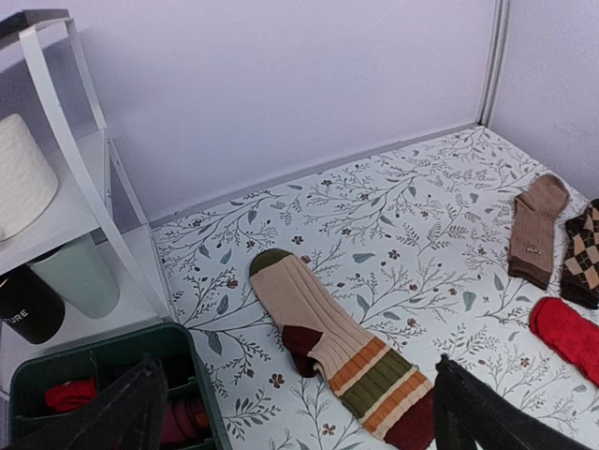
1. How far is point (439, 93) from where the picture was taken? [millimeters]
652 millimeters
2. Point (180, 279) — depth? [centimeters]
43.5 centimeters
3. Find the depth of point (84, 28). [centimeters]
31.0 centimeters
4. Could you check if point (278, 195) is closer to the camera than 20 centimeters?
no
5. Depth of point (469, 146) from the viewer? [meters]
0.647 meters
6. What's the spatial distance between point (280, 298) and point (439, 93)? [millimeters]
589 millimeters
